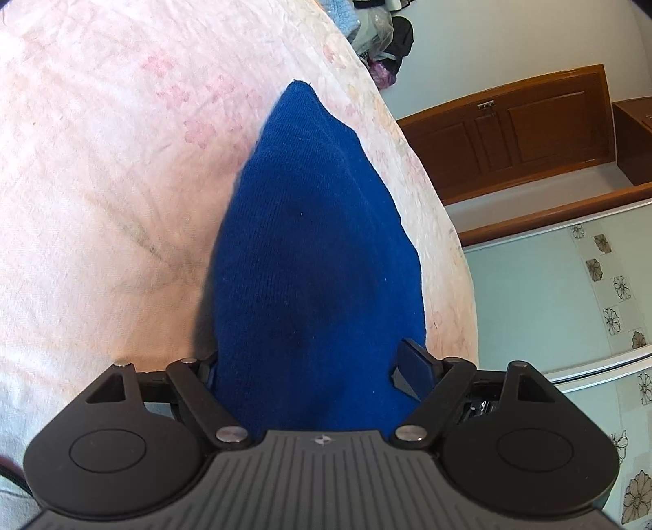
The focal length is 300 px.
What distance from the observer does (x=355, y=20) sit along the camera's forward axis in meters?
0.54

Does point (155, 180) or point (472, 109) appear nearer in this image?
point (155, 180)

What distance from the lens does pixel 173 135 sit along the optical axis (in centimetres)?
13.3

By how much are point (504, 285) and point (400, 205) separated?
1.10 meters

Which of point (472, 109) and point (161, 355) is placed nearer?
point (161, 355)

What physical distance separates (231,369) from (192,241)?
6.3 cm

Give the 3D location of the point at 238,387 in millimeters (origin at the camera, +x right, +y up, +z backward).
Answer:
(-33, -46, -111)

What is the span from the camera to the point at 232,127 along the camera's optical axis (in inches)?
6.68

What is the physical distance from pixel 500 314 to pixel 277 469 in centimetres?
138.3

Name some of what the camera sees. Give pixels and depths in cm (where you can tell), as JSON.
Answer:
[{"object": "wooden cabinet", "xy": [509, 126], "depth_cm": 183.6}, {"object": "dark blue knit sweater", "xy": [318, 224]}, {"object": "flower-tiled wall", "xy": [591, 294]}, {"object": "pink bedspread", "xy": [102, 184], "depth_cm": 9.9}]

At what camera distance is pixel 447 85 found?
1782 millimetres

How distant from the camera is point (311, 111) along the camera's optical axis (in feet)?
0.69

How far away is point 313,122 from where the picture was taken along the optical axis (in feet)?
0.66

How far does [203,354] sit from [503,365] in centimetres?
123.6

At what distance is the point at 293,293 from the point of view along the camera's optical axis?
0.479ft

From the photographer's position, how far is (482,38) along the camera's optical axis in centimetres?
140.0

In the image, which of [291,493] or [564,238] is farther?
[564,238]

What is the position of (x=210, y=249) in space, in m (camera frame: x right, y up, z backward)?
(-0.056, 0.010, -0.144)
